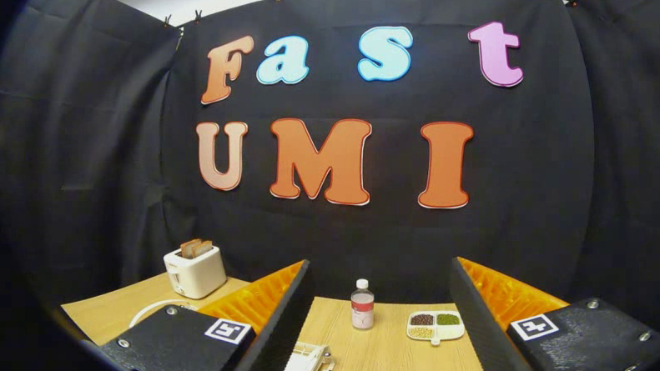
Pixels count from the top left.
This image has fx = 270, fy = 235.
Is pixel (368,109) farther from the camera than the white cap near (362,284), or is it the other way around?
Pixel (368,109).
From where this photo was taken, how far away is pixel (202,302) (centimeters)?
71 centimeters.
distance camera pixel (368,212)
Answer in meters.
0.83 meters.
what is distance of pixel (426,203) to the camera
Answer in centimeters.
77 centimeters.
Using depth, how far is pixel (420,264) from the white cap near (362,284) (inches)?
10 inches.
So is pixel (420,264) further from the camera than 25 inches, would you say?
Yep.
